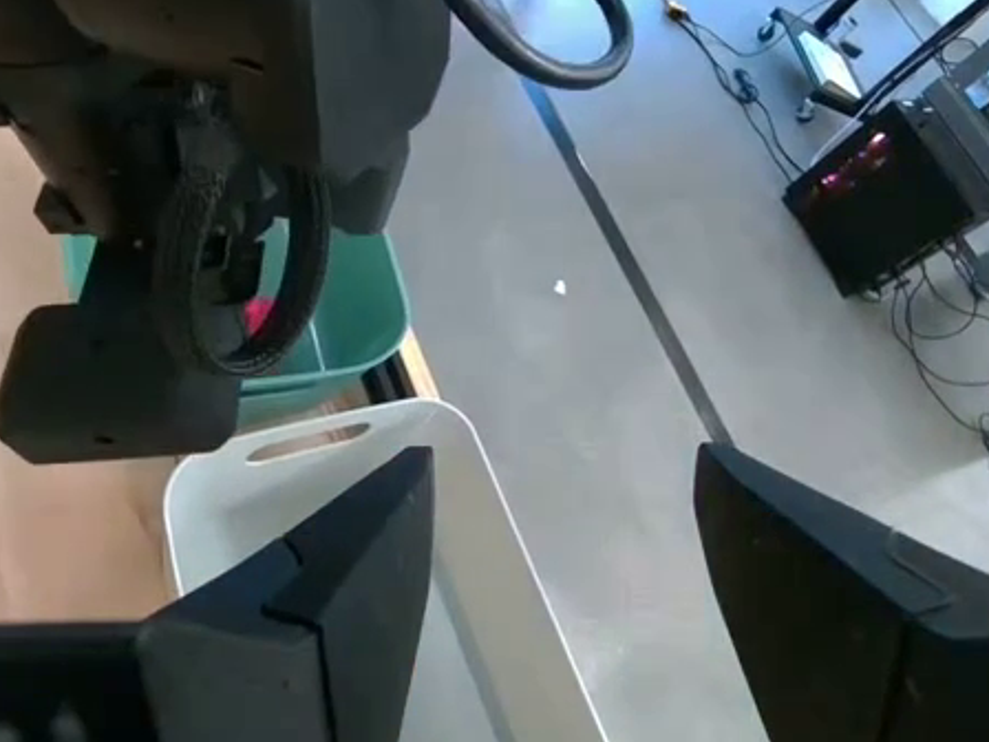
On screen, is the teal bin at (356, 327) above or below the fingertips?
Above
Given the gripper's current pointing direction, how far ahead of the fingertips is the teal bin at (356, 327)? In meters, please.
About 0.27 meters
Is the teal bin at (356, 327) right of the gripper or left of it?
Left
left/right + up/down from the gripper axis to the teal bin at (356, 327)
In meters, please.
Left by 0.09 meters, down by 0.07 meters
